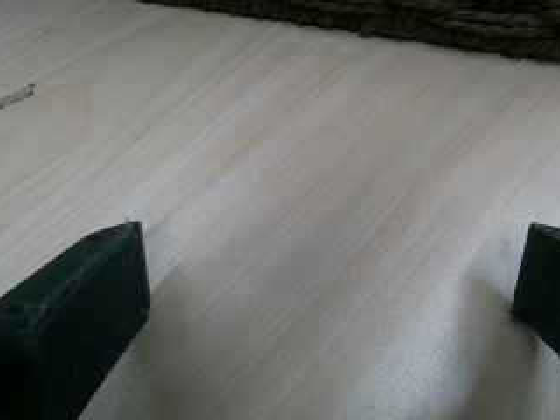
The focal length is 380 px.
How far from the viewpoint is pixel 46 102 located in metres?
0.136

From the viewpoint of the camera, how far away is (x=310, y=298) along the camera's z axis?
0.331 ft

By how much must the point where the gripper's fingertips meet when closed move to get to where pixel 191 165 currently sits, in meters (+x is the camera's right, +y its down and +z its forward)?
(-0.043, -0.022, 0.009)

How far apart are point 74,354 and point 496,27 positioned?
0.155 metres

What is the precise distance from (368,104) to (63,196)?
102 millimetres

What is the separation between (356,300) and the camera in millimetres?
100

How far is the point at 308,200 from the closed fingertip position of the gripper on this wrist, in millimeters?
12

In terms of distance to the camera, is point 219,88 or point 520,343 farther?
point 219,88

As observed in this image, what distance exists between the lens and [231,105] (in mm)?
132

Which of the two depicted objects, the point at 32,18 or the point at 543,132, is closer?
the point at 543,132

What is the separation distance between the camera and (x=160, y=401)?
92 millimetres

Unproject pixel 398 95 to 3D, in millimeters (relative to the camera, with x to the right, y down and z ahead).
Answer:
(41, -40, 130)

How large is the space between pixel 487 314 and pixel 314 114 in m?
0.079

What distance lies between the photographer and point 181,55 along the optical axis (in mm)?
145

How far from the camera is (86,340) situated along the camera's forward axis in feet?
0.212

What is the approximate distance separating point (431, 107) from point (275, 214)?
0.065 m

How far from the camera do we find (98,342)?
0.068 metres

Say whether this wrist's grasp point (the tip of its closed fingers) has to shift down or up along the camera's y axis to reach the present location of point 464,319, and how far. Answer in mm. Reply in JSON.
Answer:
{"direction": "down", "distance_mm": 21}

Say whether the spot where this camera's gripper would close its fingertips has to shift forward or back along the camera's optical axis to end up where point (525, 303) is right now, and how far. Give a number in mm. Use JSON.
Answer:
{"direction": "back", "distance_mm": 28}

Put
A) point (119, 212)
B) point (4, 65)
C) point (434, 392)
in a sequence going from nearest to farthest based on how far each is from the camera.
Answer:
point (434, 392)
point (119, 212)
point (4, 65)

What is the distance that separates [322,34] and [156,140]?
7.5 cm

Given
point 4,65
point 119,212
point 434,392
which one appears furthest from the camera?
point 4,65

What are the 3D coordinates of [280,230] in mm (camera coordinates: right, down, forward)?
(0, 6, 110)

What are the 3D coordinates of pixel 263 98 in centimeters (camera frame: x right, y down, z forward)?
(-0.6, -3.9, 13.2)

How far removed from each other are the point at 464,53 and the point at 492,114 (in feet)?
0.100

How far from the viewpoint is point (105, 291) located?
7.0cm
